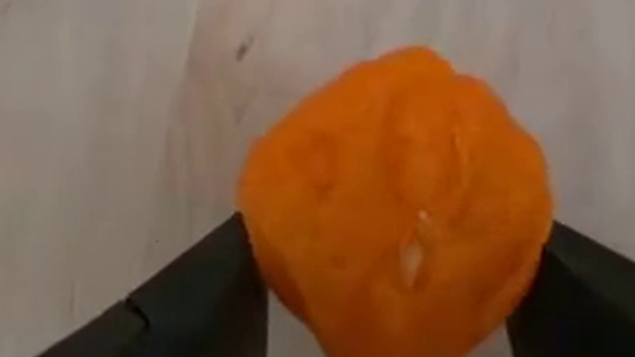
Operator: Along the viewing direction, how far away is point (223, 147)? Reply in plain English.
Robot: 4.8 inches or so.
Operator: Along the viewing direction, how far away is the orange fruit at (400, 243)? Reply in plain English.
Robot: 3.3 inches or so.
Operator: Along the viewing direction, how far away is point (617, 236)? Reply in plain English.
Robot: 4.8 inches or so.
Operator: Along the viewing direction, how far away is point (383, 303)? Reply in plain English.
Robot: 3.4 inches or so.
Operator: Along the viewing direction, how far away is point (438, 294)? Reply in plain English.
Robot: 3.4 inches or so.
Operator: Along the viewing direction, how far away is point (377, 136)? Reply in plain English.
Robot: 3.4 inches or so.
